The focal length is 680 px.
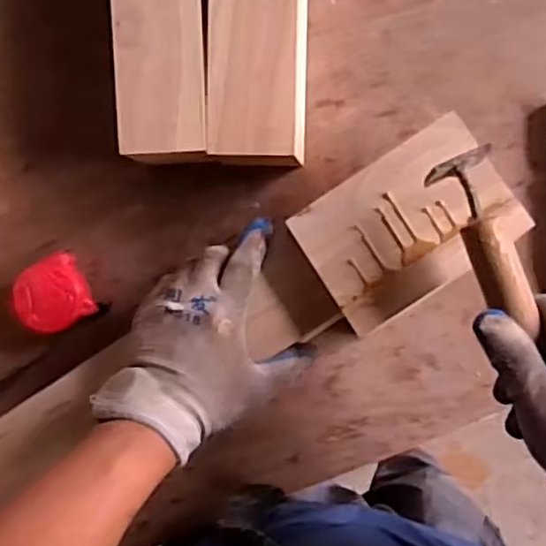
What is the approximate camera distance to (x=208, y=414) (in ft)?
1.672

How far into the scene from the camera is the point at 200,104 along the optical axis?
548 mm

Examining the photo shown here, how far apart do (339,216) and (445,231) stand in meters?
0.080

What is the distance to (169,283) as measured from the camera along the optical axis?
1.798 feet

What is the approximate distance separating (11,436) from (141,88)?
315 mm

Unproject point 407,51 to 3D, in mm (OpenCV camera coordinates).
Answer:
(120, -197, 601)

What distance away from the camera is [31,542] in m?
0.393

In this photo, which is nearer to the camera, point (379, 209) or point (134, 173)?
point (379, 209)

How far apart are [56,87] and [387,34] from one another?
307mm

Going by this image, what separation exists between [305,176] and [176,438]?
0.261 m

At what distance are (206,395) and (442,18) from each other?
384mm

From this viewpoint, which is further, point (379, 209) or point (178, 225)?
point (178, 225)

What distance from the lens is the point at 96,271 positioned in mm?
640

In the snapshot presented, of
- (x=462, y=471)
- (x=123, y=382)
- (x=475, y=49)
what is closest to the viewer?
(x=123, y=382)

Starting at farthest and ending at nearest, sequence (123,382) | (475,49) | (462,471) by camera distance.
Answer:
(462,471), (475,49), (123,382)

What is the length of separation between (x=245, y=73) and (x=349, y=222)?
0.481ft

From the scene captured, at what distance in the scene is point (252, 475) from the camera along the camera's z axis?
617 millimetres

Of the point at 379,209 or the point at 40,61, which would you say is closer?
the point at 379,209

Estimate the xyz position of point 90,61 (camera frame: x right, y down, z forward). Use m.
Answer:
(-0.168, -0.195, 0.640)

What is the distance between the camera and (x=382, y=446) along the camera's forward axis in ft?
1.981

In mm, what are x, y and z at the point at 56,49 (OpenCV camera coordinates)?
(-200, -207, 642)

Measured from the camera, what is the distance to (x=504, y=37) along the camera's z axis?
1.950 ft

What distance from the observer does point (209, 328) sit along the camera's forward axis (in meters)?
0.501
